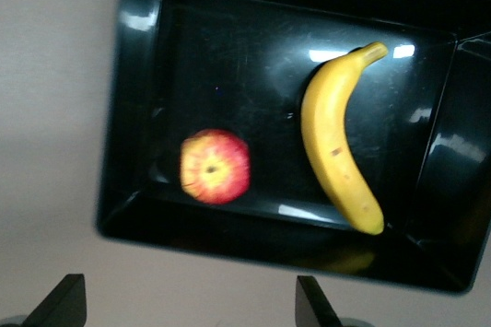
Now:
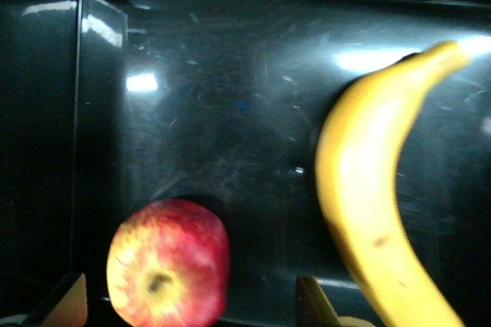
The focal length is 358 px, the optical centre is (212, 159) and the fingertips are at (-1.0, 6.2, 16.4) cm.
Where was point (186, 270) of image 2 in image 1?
[230, 161]
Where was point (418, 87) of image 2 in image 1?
[360, 67]
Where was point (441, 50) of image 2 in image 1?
[374, 46]
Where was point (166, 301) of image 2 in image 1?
[217, 180]
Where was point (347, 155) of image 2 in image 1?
[320, 102]
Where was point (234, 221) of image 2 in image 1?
[248, 146]
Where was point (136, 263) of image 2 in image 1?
[202, 156]
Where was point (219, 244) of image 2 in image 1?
[246, 150]
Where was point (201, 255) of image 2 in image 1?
[237, 154]
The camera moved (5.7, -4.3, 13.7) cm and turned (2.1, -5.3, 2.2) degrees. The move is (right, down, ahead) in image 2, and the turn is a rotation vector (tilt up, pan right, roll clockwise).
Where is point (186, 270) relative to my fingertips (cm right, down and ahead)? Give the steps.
In image 1: (230, 161)
Lens distortion: small
Without the rotation = (230, 161) rotated by (-2.1, 5.3, -2.2) degrees = (264, 173)
Parallax in y = 173 - 270 = -97 px
Pixels from centre = 173 - 159 = 14 px
Depth = (focal length * move down - pixels from centre * move ahead) / parallax = (358 * (-4.3) - 14 * 13.7) / (-97) = (-1539.4 - 191.8) / (-97) = -1731.2 / (-97) = 17.8 cm
Right of the camera = (x - centre x) * depth / focal length = (186 - 212) * 17.8 / 358 = -1.3 cm
Down from the camera = (y - centre y) * depth / focal length = (270 - 159) * 17.8 / 358 = 5.5 cm
Offset = (right, down, depth) - fingertips = (-1.3, 5.5, 17.8) - (-1.0, 6.2, 16.4) = (-0.3, -0.7, 1.4) cm
Is that point where the fingertips would close? maybe
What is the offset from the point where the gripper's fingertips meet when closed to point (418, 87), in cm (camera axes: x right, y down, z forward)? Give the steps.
In image 1: (360, 67)
Lens distortion: small, but the shift is too small to rely on once the turn is undone
Depth by eye ≈ 18.1 cm
Right of the camera = (x - centre x) * depth / focal length = (418 - 212) * 18.1 / 358 = 10.4 cm
Down from the camera = (y - centre y) * depth / focal length = (87 - 159) * 18.1 / 358 = -3.6 cm
Offset = (right, down, depth) - fingertips = (10.4, -3.6, 18.1) - (-1.0, 6.2, 16.4) = (11.4, -9.8, 1.7) cm
Is that point where the fingertips would close? no
